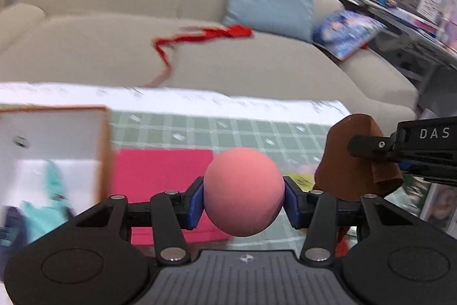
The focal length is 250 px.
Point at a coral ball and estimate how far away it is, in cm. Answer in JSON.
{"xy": [244, 187], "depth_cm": 11.2}
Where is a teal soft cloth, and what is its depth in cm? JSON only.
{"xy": [46, 214], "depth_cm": 21.8}
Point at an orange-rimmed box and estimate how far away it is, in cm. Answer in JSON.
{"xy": [48, 139], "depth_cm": 29.5}
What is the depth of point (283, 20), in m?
1.053
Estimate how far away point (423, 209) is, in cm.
30.8
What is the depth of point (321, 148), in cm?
53.0
